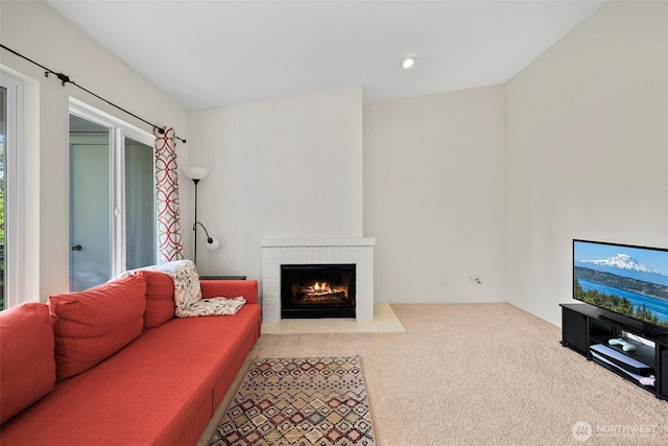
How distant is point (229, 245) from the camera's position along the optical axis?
3.80 m

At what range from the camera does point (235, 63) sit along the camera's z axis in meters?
2.81

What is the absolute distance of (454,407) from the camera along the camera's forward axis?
194cm

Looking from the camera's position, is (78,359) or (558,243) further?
(558,243)

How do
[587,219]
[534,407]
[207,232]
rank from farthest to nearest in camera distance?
[207,232] > [587,219] > [534,407]

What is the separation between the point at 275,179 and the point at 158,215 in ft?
4.36

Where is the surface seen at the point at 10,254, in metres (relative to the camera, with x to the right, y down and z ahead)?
(-1.82, 0.18, 1.74)

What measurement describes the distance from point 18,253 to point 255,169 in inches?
91.9

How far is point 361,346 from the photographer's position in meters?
2.91

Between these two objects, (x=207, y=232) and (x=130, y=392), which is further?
(x=207, y=232)

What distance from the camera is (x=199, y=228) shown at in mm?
3799

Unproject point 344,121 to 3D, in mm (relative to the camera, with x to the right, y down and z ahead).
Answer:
(134, -1237, 3768)

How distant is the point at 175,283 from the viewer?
8.19ft

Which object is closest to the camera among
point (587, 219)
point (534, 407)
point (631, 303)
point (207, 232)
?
point (534, 407)

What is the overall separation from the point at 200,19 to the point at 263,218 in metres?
2.13

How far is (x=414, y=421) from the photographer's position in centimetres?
181

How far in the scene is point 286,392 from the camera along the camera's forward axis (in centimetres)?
211

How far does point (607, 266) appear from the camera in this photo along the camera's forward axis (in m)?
2.57

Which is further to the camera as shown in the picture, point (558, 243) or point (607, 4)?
point (558, 243)

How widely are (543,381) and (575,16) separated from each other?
10.7 ft

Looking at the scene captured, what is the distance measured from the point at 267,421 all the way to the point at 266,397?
246 mm

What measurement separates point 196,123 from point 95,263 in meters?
2.07

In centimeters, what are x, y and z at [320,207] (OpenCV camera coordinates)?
(-16, -19, 377)
